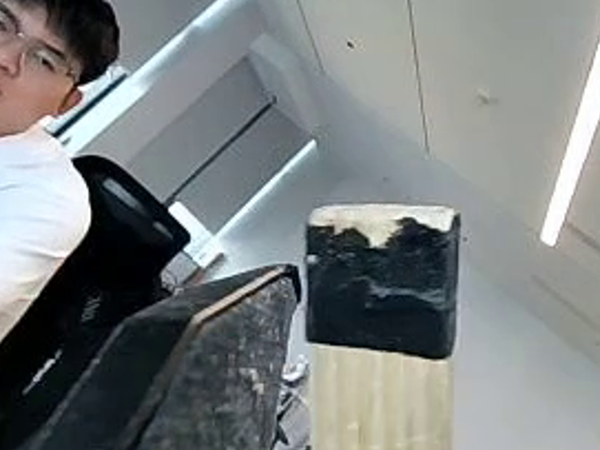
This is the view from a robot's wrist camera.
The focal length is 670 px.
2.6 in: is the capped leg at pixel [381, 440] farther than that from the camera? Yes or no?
yes
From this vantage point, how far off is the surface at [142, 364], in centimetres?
7.1
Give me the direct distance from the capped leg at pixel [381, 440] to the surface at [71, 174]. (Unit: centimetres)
107.1
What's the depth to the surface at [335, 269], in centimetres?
10.9
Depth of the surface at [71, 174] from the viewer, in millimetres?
1113
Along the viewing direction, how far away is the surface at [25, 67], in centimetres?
101.0
